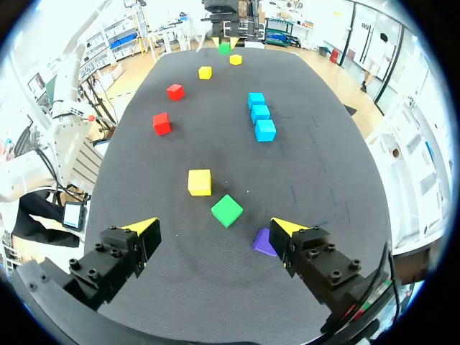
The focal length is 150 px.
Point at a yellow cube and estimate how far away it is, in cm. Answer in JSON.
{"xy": [198, 177], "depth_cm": 21.0}
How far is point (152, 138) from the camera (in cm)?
29.1
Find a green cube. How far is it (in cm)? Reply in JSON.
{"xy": [227, 210], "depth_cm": 18.7}
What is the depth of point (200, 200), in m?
0.226
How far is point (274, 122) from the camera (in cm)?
30.0
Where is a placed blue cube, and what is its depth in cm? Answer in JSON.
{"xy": [256, 98], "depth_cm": 29.5}
